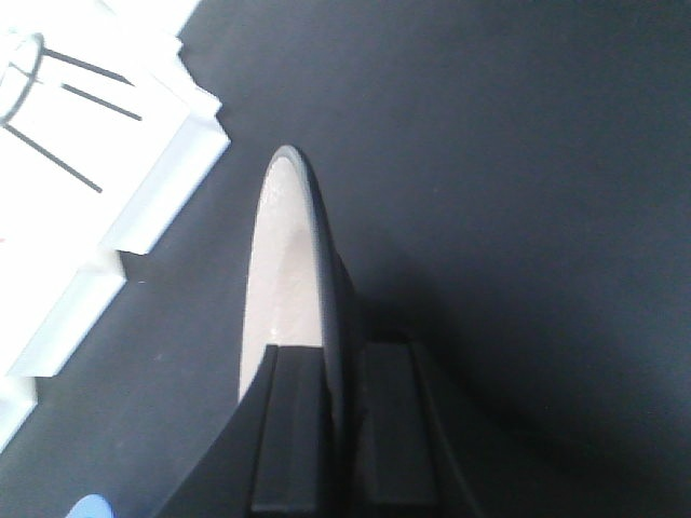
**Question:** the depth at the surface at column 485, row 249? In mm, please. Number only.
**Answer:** 228

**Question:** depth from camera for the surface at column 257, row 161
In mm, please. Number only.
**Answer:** 371

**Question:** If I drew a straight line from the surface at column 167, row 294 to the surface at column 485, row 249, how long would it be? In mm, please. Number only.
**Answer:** 251

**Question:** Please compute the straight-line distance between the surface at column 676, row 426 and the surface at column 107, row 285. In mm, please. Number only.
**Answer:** 402

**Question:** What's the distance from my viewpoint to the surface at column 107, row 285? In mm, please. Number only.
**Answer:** 437

